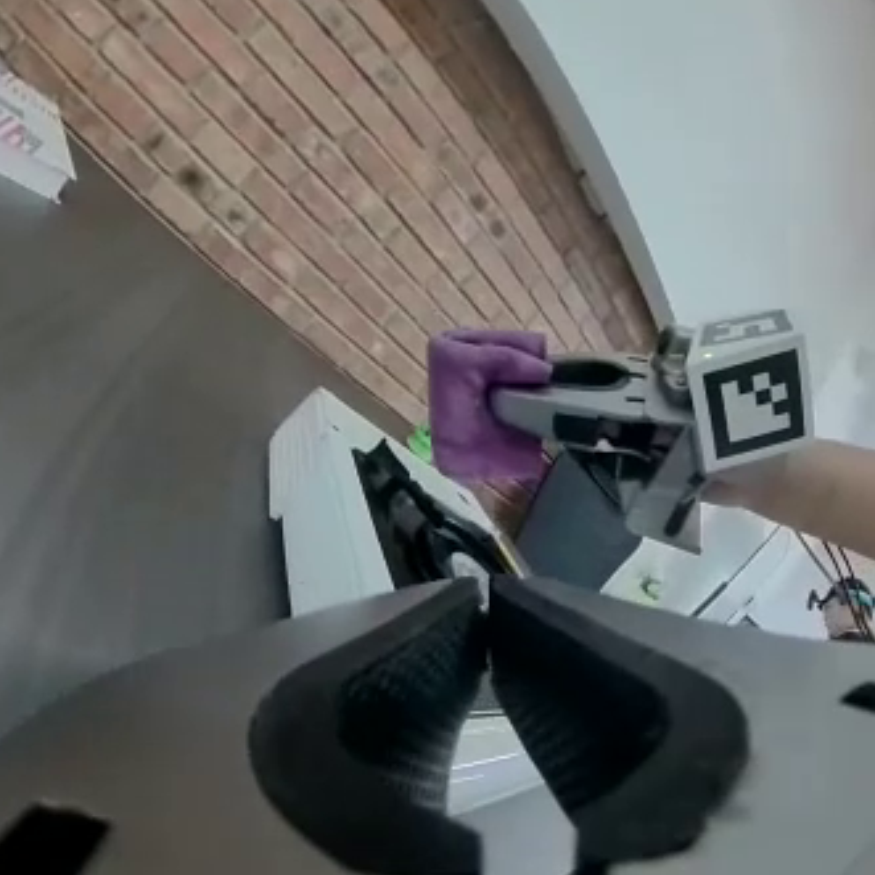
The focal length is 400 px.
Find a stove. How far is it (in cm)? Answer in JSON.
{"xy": [321, 514], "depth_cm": 25.0}
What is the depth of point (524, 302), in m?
0.92
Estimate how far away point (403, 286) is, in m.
0.78
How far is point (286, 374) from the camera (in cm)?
55.0
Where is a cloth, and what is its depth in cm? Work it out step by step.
Location: (479, 403)
Edges: (490, 331), (490, 487)
Apparent size = 487 - 331 = 156 px
Actual size ≈ 10.7 cm
Depth = focal length × actual size / apparent size = 400 × 10.7 / 156 = 27.4 cm
